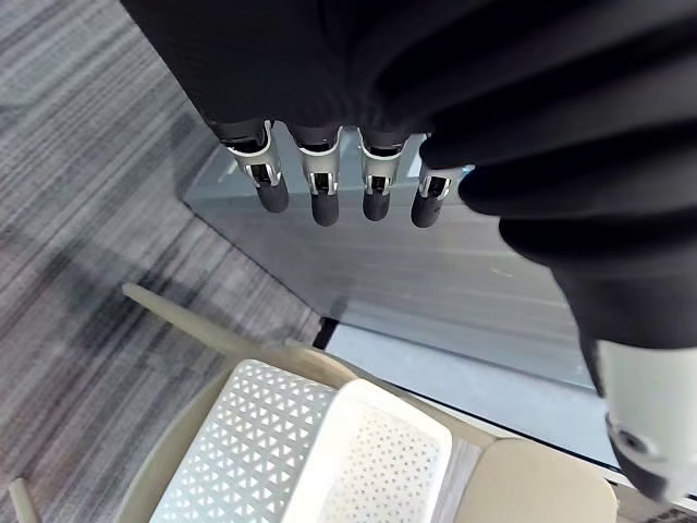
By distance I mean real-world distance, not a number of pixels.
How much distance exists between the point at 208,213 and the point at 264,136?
24.52 inches

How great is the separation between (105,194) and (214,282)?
0.876ft

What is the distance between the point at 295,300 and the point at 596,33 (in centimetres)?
96.5

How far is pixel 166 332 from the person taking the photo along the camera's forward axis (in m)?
0.69

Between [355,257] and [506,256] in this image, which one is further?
[355,257]

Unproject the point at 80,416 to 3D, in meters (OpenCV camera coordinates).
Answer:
(-0.501, 0.263, 0.592)

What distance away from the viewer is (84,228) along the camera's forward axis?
56.1 cm

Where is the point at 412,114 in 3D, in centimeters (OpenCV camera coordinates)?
(1.1, -3.2, 6.7)

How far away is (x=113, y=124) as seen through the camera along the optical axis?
1.879 ft

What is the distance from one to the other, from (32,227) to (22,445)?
0.36 metres

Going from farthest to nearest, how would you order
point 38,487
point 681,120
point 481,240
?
point 38,487
point 481,240
point 681,120

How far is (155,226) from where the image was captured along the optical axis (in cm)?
64.8

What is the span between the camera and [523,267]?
409 mm

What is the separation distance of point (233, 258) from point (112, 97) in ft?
1.22

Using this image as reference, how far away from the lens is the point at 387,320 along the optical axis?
777 mm

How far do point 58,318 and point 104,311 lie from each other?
0.212 ft

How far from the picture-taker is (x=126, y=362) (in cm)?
64.2

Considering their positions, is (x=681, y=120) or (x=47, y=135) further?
(x=47, y=135)

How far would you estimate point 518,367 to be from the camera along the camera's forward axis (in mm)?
680

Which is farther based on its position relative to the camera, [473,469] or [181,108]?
[181,108]

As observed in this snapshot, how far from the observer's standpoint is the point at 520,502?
46.5 centimetres

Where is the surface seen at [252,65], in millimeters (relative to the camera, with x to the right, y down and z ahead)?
(-21, -42, 67)

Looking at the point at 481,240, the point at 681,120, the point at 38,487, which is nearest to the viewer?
the point at 681,120
